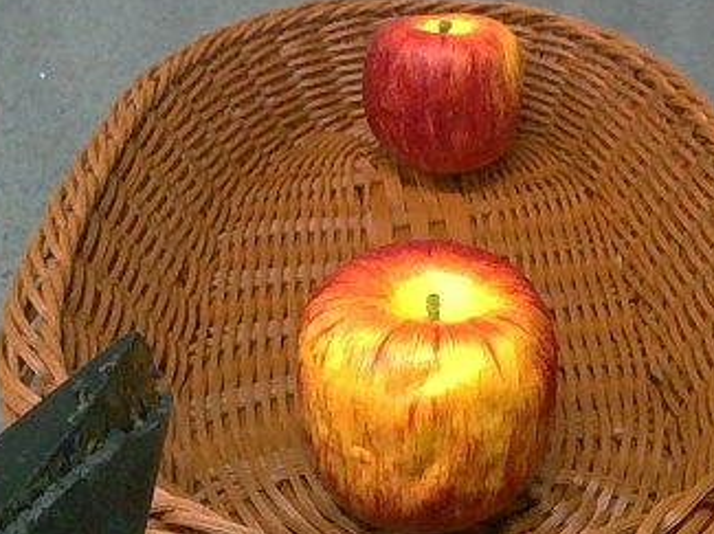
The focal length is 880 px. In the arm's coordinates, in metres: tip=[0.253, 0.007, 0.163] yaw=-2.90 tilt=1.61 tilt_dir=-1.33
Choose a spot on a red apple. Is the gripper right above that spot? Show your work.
Red apple: pixel (442, 73)
Spot straight below the gripper: below the image
Gap right in the image: about 0.001 m
Gap up in the image: about 0.253 m
Image right, in the arm's axes = (cos(yaw), sin(yaw)) = (cos(-2.90), sin(-2.90)) = (-0.971, -0.239)
Image up, in the arm's axes = (-sin(yaw), cos(yaw)) = (0.239, -0.971)
Move = gap right * image right + gap up * image up = 0.001 * (-0.971, -0.239) + 0.253 * (0.239, -0.971) = (0.059, -0.246) m
Goal = tip + move = (0.253, 0.007) + (0.059, -0.246) = (0.312, -0.239) m
Distance to move = sqrt(0.059^2 + (-0.246)^2) = 0.253 m
Lined up (within 0.02 m)? 0.253 >= 0.02, so no
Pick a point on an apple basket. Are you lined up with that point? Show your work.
Apple basket: pixel (233, 176)
Spot straight below the gripper: below the image
Gap right in the image: about -0.090 m
Gap up in the image: about 0.264 m
Image right, in the arm's axes = (cos(yaw), sin(yaw)) = (cos(-2.90), sin(-2.90)) = (-0.971, -0.239)
Image up, in the arm's axes = (-sin(yaw), cos(yaw)) = (0.239, -0.971)
Move = gap right * image right + gap up * image up = -0.090 * (-0.971, -0.239) + 0.264 * (0.239, -0.971) = (0.150, -0.235) m
Goal = tip + move = (0.253, 0.007) + (0.150, -0.235) = (0.403, -0.228) m
Distance to move = sqrt(0.150^2 + (-0.235)^2) = 0.279 m
Lined up (within 0.02 m)? 0.279 >= 0.02, so no
